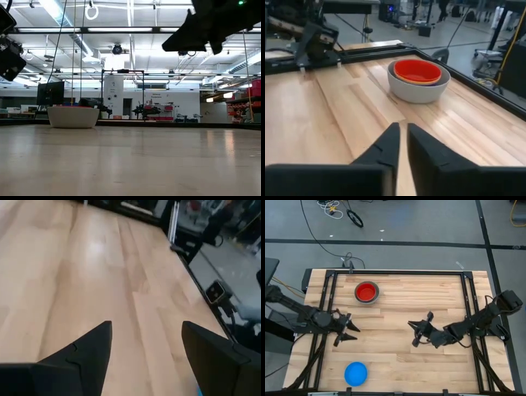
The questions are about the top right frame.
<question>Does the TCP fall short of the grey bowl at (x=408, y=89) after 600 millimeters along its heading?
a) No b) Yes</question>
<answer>a</answer>
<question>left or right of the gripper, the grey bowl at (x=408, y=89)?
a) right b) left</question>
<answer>a</answer>
